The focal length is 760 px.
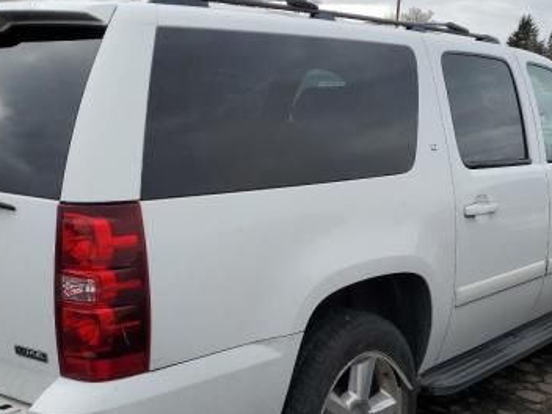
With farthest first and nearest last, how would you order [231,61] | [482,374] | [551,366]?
[551,366]
[482,374]
[231,61]

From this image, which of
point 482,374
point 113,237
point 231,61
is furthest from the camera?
point 482,374

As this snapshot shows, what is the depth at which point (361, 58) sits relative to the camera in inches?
116

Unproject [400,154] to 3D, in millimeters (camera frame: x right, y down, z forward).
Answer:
(480, -201, 2975)

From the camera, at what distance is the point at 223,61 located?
2385mm

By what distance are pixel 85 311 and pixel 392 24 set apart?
1985 mm

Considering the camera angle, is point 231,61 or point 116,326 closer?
point 116,326

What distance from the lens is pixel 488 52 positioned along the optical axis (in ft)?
12.3

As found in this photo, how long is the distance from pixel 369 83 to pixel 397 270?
2.35 feet

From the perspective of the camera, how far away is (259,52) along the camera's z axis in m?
2.52

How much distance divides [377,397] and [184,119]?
1393mm

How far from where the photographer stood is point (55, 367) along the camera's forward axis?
6.79 ft

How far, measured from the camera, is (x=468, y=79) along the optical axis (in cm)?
353

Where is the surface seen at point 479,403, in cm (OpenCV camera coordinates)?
(109, 106, 409)

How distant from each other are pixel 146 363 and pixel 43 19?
103 cm

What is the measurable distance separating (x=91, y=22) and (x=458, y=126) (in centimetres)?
177

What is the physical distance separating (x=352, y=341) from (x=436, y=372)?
2.86 feet

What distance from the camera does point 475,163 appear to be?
11.0 feet

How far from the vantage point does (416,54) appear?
10.4 feet

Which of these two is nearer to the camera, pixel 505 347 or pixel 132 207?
pixel 132 207

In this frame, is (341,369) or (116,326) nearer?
(116,326)

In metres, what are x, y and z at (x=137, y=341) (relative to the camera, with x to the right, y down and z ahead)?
(-0.38, 0.36, 2.05)

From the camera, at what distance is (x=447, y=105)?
3.27m
